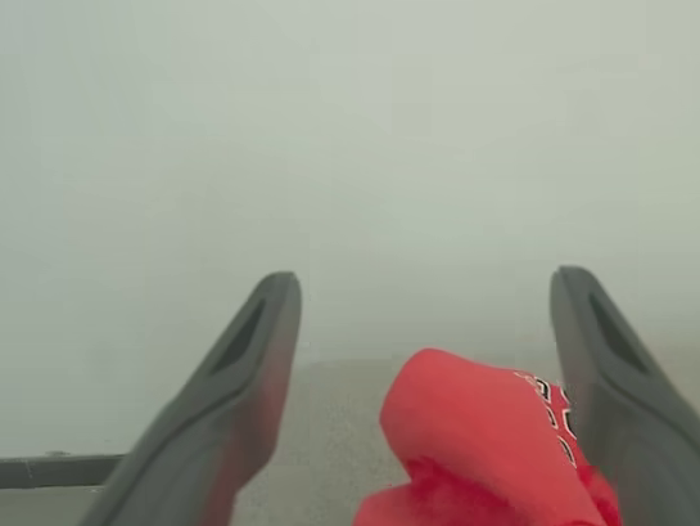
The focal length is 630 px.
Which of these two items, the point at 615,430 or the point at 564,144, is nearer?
the point at 615,430

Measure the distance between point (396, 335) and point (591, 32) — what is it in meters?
0.378

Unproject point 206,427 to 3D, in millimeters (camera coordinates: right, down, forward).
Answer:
(-19, 21, 82)

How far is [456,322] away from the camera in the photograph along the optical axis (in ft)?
2.435

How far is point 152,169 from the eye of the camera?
65.1 cm

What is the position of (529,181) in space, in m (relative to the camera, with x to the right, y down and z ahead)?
(0.190, -0.085, 0.666)

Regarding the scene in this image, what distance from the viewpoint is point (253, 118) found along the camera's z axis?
2.073 ft

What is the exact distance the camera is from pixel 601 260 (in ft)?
2.279

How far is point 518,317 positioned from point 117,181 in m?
0.463

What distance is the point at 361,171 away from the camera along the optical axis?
657 millimetres

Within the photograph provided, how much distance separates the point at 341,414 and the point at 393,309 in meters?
0.306

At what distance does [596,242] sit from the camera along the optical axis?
699 millimetres

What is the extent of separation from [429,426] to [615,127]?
0.550 metres

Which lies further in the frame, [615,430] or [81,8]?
[81,8]

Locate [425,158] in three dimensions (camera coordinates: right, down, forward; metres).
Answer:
(0.078, -0.106, 0.654)

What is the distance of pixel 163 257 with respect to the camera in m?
0.693

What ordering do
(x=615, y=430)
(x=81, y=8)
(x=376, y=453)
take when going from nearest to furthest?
(x=615, y=430) → (x=376, y=453) → (x=81, y=8)

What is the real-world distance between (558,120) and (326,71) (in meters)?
0.234

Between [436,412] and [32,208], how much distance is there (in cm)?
59.8

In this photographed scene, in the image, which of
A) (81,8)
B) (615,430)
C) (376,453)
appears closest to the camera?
(615,430)

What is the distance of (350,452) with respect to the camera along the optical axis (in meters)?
0.395

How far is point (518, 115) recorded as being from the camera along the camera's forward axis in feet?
2.076

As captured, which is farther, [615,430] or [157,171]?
[157,171]
